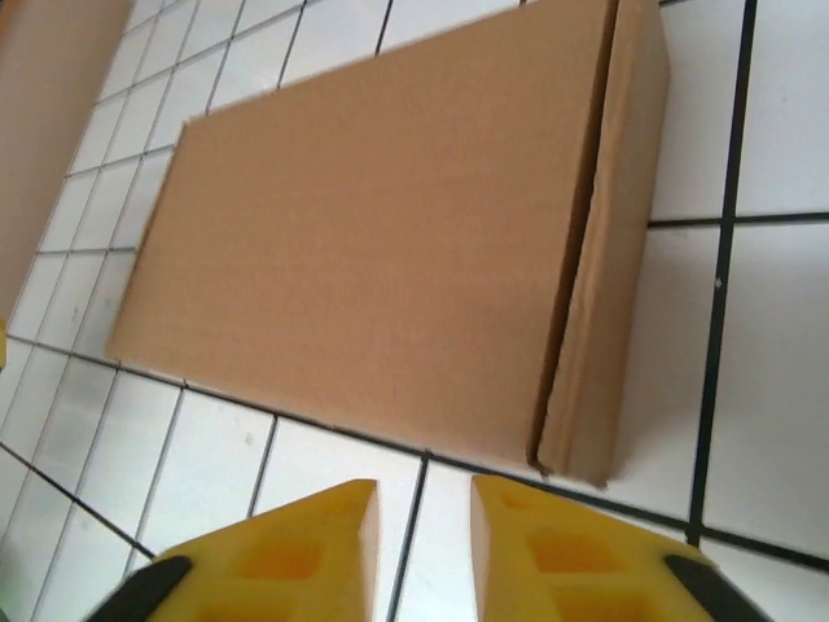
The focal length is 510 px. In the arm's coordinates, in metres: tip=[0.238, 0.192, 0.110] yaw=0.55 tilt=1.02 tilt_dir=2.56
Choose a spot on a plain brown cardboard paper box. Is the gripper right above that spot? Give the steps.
Plain brown cardboard paper box: at (364, 259)
Going straight down, the gripper lands at: (600, 519)
Offset right in the picture ≈ -0.055 m
Offset up in the picture ≈ 0.091 m
Picture right, in the arm's axes = (cos(yaw), sin(yaw)) = (cos(0.55), sin(0.55)) = (0.853, 0.523)
Picture up, in the arm's axes = (-sin(yaw), cos(yaw)) = (-0.523, 0.853)
Move = offset right × picture right + offset up × picture up = -0.055 × (0.853, 0.523) + 0.091 × (-0.523, 0.853) = (-0.095, 0.049) m
Goal = tip + move = (0.238, 0.192) + (-0.095, 0.049) = (0.143, 0.241) m
Length of the move = √((-0.095)² + 0.049²) = 0.107 m
Lined up (within 0.02 m)? 0.107 ≥ 0.02, so no
